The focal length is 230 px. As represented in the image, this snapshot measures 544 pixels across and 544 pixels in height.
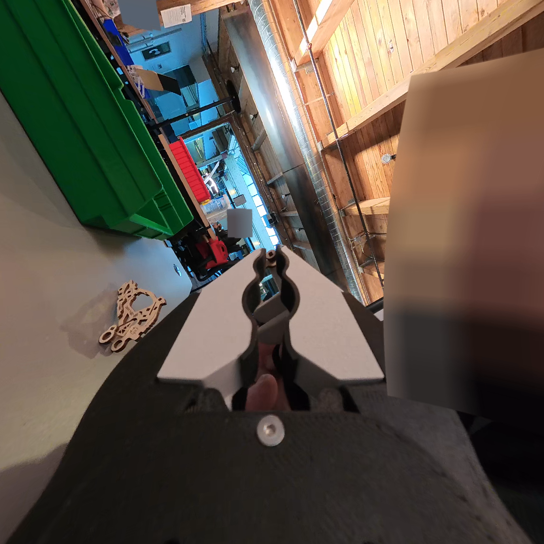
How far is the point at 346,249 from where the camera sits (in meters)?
4.170

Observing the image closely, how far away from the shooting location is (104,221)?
0.279 meters

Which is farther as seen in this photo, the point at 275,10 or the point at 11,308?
the point at 275,10

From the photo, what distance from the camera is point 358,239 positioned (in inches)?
178.36

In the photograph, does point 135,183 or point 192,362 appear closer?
point 192,362

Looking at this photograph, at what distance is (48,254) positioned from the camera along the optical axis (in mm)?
194

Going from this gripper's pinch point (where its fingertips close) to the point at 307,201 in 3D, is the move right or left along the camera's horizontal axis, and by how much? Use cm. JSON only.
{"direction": "right", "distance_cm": 70.3}

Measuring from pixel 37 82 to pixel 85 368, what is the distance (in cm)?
30.1

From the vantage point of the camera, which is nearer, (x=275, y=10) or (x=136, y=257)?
(x=136, y=257)

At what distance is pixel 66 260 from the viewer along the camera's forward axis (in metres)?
0.210

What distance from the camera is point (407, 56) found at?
246.6 cm

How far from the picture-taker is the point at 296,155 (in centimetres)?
423.6

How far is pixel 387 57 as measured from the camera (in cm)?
266.6

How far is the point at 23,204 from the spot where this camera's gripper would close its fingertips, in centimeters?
22.0

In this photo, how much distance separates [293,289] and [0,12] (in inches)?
16.34

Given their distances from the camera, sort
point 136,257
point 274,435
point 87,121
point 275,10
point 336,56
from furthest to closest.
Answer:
point 275,10 > point 336,56 > point 136,257 > point 87,121 > point 274,435

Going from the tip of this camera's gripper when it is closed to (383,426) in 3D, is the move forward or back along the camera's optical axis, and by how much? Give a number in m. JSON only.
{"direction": "back", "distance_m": 0.102}

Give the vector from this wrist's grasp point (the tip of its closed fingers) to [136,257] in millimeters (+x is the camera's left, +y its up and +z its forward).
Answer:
(218, 8, 216)

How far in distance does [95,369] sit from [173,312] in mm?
154

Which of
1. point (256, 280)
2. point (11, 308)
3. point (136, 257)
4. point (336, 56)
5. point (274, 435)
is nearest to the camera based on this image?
point (274, 435)

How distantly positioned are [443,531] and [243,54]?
5275 millimetres

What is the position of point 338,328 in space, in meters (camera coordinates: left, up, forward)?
(-0.023, -0.019, 0.078)

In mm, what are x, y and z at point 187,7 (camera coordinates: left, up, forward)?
(1196, 3729, 3218)

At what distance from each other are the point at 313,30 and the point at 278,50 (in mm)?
556

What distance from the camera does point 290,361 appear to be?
71mm

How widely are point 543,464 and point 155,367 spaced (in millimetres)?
287

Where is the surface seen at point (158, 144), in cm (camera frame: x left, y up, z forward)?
(80.5, 90.5, 161.5)
